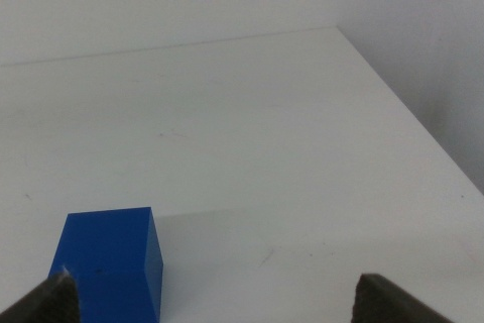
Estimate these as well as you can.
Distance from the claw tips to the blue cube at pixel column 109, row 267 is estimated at 13.3 cm.
